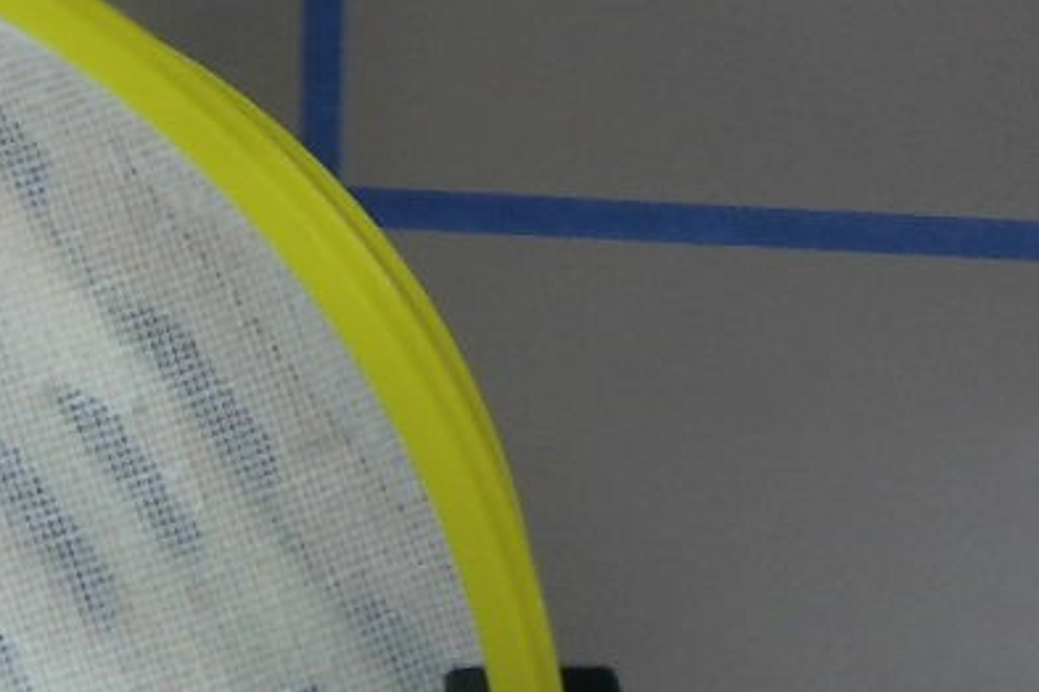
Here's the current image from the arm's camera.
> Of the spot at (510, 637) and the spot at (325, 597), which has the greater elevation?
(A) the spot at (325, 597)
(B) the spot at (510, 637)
(B)
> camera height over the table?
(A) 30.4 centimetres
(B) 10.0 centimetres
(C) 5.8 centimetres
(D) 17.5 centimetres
(A)
